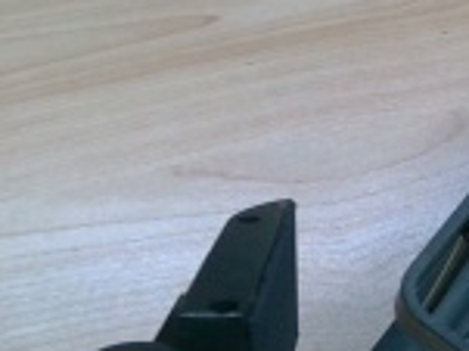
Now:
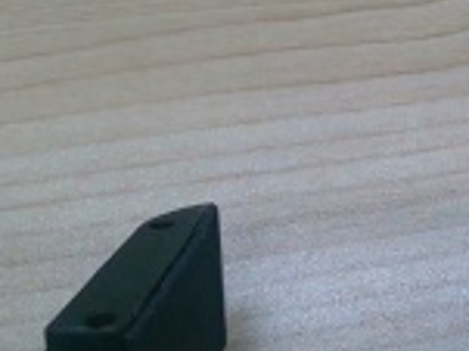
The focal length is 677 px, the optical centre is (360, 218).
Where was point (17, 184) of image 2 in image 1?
out of view
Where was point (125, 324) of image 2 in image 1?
on the gripper
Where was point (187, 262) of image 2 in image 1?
on the gripper
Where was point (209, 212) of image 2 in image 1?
on the gripper
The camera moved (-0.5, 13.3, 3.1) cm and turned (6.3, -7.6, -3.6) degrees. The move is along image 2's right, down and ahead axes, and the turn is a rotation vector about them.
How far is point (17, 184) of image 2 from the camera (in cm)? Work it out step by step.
Match in image 1: out of view, so can't triangulate
Depth ~ 12.2 cm
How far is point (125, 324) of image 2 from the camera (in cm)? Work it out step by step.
Match in image 1: it moves with the camera, so can't triangulate
Depth ~ 6.5 cm
